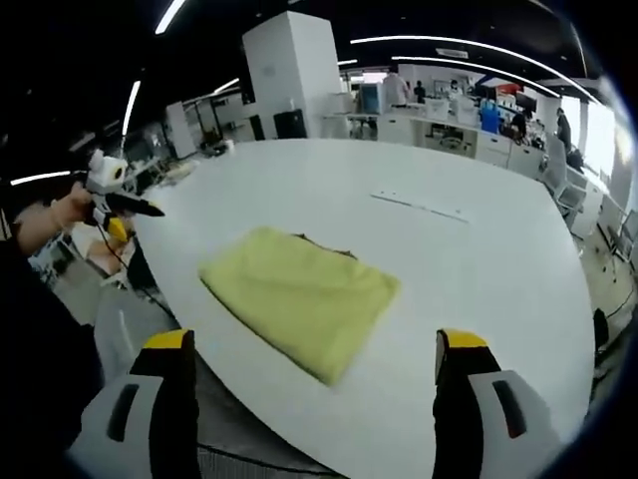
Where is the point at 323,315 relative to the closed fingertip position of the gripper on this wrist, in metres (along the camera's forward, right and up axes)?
(0.193, 0.002, -0.064)

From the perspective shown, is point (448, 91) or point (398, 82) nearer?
point (398, 82)

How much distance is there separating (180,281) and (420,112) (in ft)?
9.756

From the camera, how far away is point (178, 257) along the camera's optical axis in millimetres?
508

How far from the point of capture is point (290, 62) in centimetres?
213.4

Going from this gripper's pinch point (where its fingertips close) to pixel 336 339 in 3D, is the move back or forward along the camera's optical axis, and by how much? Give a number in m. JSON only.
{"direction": "forward", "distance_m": 0.157}

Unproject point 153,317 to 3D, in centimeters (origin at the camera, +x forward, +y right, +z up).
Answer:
(34.2, -35.8, -17.1)

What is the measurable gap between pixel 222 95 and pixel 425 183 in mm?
6300

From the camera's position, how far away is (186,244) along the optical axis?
0.552 m

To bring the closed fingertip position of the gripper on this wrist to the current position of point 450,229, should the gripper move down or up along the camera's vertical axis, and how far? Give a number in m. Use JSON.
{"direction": "up", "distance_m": 0.082}

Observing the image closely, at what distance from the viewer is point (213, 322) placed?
0.334m

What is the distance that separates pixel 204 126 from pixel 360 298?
6622 millimetres

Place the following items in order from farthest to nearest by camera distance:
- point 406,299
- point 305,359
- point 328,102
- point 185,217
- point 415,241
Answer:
point 328,102 → point 185,217 → point 415,241 → point 406,299 → point 305,359

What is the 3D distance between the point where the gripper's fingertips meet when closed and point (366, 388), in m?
0.174

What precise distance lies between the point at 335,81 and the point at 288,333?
362.3cm

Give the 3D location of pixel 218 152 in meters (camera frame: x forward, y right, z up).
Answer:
(1.494, -0.789, 0.721)

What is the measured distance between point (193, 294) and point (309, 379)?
0.304m

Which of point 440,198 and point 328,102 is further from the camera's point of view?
point 328,102

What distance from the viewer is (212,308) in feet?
1.179

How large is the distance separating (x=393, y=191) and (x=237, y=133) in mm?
5661

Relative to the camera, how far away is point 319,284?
36.7 centimetres

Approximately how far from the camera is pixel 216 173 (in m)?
1.089

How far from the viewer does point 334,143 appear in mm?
1127

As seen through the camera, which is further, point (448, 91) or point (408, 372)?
point (448, 91)

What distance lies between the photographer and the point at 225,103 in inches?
184.34

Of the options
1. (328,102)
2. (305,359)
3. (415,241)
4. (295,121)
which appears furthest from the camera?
(328,102)

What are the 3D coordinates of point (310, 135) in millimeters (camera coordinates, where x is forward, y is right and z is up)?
(2754, -69, 1499)
